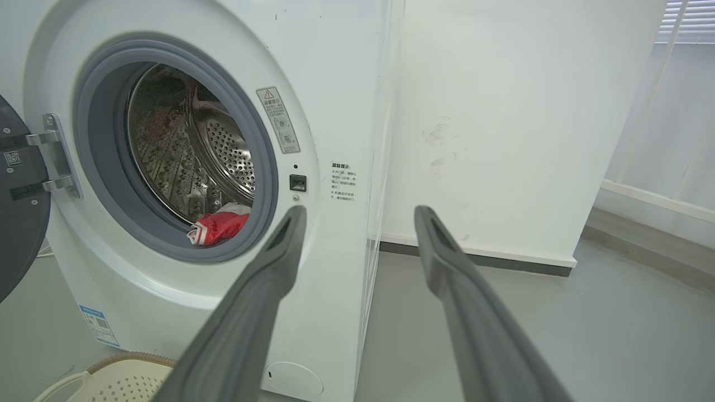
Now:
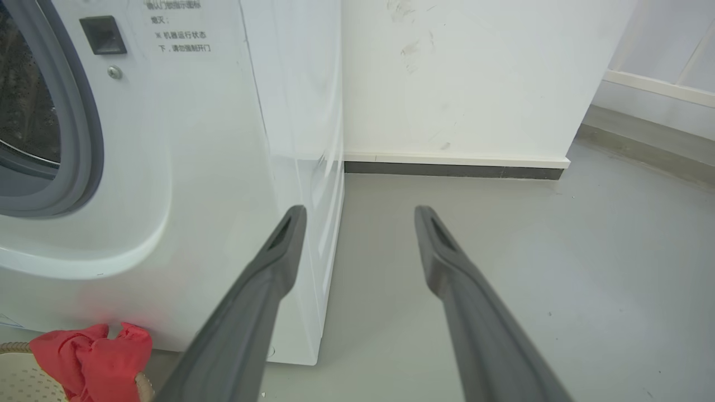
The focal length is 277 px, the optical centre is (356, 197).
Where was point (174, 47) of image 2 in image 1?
[337, 197]
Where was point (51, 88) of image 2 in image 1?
[257, 198]
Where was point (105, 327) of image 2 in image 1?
hidden
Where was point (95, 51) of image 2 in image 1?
[290, 188]
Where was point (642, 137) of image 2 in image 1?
[647, 243]
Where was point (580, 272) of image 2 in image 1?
[582, 361]
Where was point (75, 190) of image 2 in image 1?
[237, 249]
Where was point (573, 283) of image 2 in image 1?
[575, 370]
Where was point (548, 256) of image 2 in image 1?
[554, 344]
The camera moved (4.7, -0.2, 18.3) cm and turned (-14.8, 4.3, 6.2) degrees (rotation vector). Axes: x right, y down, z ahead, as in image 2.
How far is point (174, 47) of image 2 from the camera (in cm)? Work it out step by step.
Same point in image 1: (337, 197)
Lens distortion: small
Corrected for the turn = (337, 197) rotated by (14.8, -4.3, -6.2) degrees = (311, 127)
Disparity in x = 311 − 174 = 137 px
Pixels from centre = 311 − 356 = -45 px
Depth = (focal length × move right − pixels from centre × move ahead) / disparity = (277 × 4.7 − (-45) × 18.3) / 137 = (1301.9 − (-823.5)) / 137 = 2125.4 / 137 = 15.5 cm
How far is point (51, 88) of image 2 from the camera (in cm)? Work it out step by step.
Same point in image 1: (257, 198)
Lens distortion: too large to triangulate
Depth ≈ 18.9 cm
